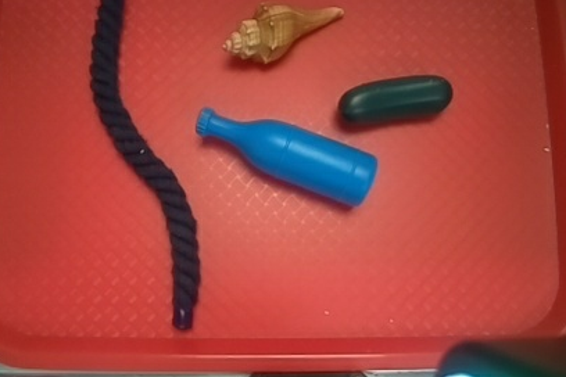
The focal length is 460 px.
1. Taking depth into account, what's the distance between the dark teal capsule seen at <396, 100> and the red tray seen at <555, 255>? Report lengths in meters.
around 0.148 meters
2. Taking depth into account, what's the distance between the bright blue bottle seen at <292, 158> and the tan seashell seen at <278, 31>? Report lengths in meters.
around 0.078 meters
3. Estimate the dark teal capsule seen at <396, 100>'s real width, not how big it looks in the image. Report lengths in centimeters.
around 2.5 centimeters
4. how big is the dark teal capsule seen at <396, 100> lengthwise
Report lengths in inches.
around 2.8 inches
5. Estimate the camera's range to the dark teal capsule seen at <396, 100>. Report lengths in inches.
around 11.0 inches
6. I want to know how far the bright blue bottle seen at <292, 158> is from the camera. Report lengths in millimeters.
around 270 millimeters
